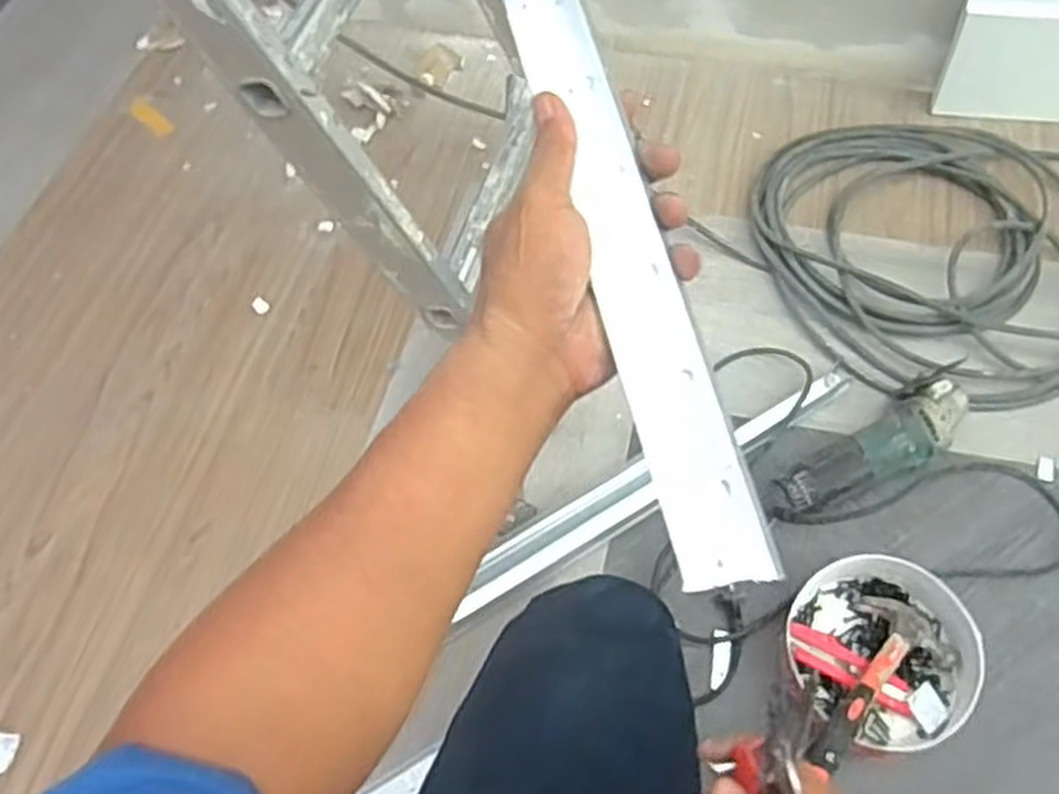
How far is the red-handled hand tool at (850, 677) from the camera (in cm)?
86.9
